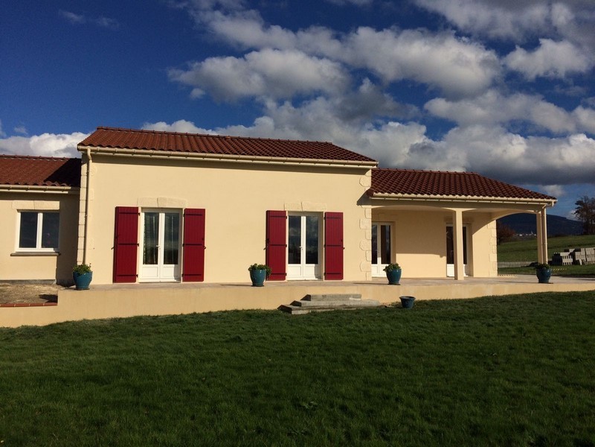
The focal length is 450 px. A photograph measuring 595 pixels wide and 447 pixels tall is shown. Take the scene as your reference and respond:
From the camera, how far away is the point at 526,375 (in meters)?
5.09

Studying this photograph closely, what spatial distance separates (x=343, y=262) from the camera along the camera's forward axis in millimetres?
12227

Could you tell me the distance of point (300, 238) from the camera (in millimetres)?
12133

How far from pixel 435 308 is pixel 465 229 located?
6.37 meters

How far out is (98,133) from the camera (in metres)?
12.5

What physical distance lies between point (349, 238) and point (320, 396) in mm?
7999

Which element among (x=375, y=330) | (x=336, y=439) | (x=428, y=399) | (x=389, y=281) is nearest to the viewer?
(x=336, y=439)

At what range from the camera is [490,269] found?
1493cm

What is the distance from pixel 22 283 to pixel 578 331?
11942mm

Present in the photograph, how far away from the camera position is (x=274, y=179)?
1195 centimetres

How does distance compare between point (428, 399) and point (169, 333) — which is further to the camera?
point (169, 333)

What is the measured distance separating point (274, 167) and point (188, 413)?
28.0ft

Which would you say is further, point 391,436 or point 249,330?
point 249,330

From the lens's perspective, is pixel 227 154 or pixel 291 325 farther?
pixel 227 154

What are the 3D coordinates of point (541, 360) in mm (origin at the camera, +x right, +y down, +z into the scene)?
(3074, 1717, 5656)

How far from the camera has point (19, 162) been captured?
513 inches

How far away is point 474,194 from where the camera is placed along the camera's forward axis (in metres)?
13.0

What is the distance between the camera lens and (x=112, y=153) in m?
10.9

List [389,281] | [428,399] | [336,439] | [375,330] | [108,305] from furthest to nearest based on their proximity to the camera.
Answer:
[389,281], [108,305], [375,330], [428,399], [336,439]

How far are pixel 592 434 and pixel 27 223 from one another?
12.4 meters

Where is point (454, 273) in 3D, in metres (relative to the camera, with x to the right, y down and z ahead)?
(4.48, 1.41, 12.80)

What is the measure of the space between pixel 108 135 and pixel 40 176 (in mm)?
2062

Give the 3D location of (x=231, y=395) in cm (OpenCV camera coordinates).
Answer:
(-67, 174, 456)
